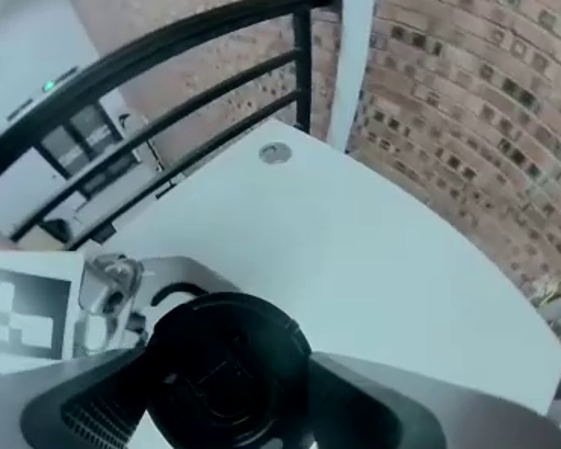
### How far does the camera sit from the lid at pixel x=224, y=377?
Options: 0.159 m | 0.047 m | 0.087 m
0.087 m

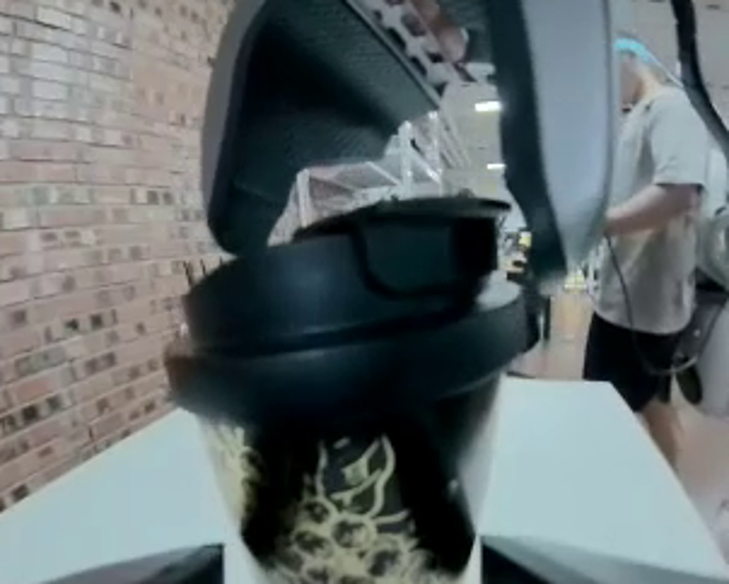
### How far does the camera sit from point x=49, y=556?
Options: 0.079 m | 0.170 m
0.170 m

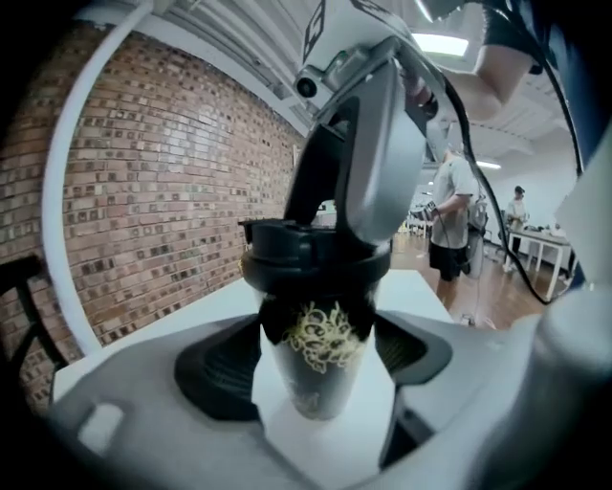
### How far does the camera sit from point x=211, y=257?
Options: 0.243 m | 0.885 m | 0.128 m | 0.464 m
0.885 m

